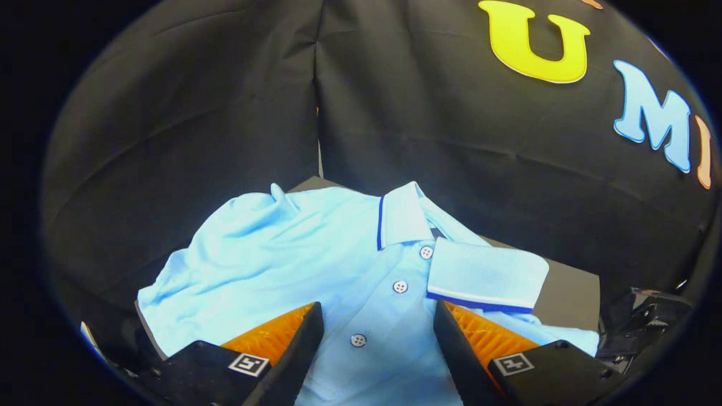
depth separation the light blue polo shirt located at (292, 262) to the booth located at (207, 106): 26.2 cm
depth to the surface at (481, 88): 49.3 cm
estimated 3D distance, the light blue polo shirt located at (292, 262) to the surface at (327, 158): 63.2 cm
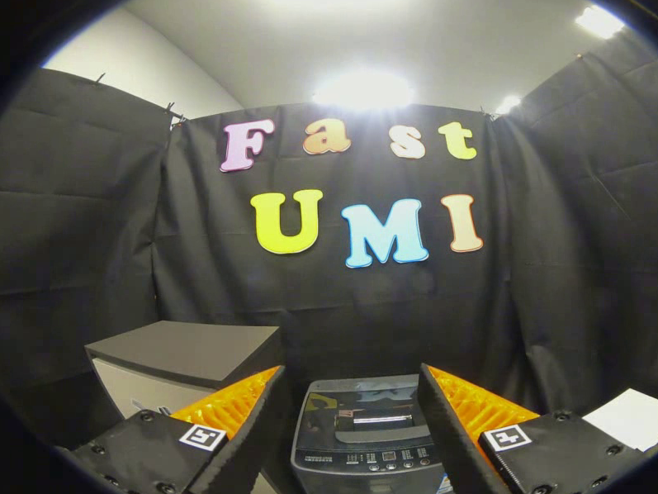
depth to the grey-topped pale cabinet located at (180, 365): 36.6 cm
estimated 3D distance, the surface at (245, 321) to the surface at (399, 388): 76.0 cm
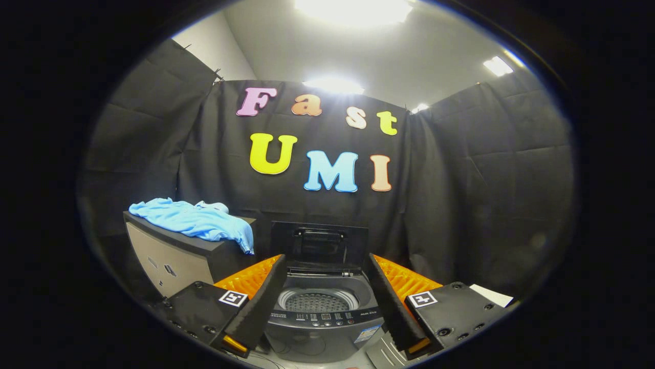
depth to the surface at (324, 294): 51.3 cm
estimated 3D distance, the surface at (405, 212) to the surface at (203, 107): 174.2 cm
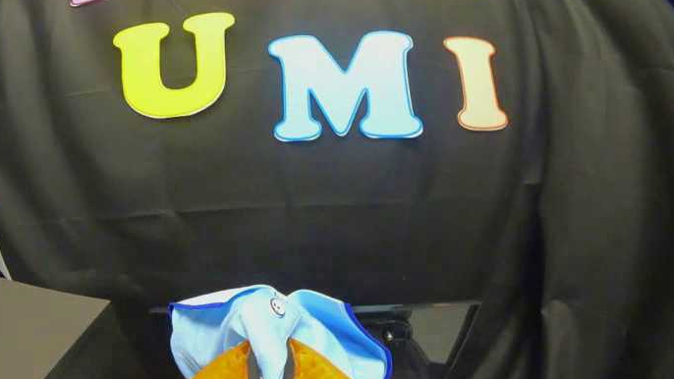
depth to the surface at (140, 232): 72.9 cm
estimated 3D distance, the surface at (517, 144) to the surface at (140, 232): 106.4 cm
